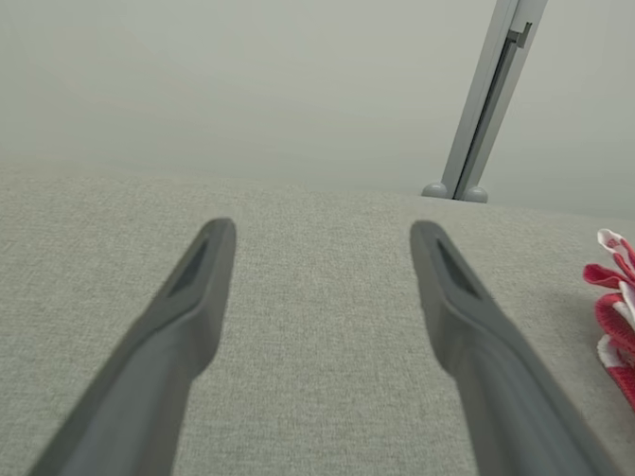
From the camera, how far is point (332, 392)? No need to be exact.
=> 24 cm
Quick one: depth of point (302, 444)? No need to be exact.
=> 22 cm
Let me know the depth of point (170, 105). No need to be exact.
=> 67 cm
How do point (144, 449) and point (375, 427) compare, which is closer to the camera?
=> point (144, 449)
From the camera, how far is point (228, 459)? No need to be exact.
=> 21 cm
Say the depth of point (430, 393). No need to be exact.
=> 25 cm
Point (144, 449) is how far from point (228, 459)? No need to be exact.
=> 16 cm
